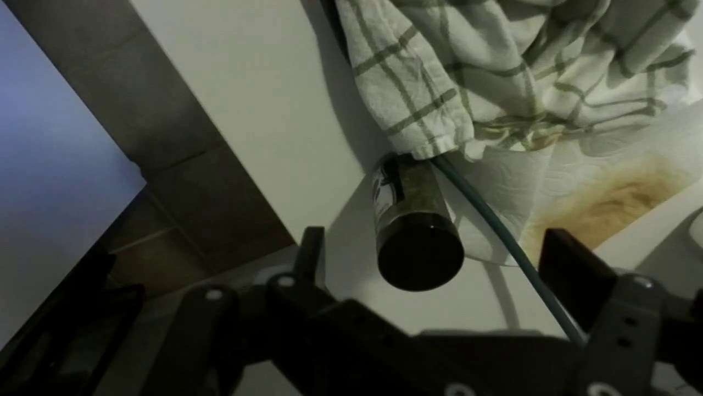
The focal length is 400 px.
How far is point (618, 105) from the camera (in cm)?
22.9
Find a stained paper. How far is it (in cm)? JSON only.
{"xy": [625, 198], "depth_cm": 29.3}
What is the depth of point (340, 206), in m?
0.300
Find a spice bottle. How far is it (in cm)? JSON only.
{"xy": [414, 220], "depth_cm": 20.7}
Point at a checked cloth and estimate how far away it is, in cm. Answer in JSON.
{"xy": [494, 71], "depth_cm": 20.4}
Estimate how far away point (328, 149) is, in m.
0.276
